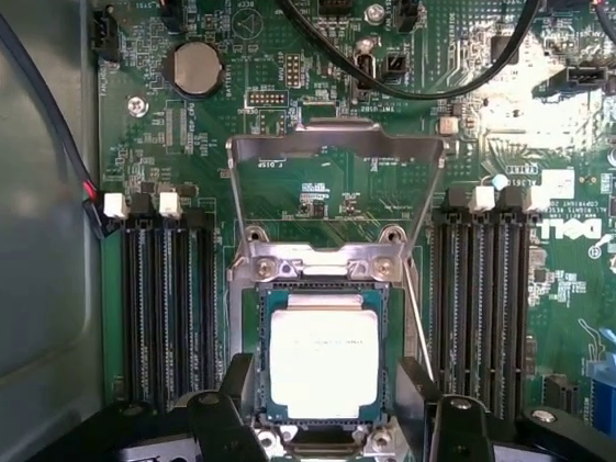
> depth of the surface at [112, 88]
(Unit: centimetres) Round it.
17 cm
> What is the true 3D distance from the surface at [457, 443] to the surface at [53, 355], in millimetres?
132 mm
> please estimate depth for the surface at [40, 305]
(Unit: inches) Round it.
5 in
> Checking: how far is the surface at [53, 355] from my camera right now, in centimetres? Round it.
14 cm
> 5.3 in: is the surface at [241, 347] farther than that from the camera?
yes
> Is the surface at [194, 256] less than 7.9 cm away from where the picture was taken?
no
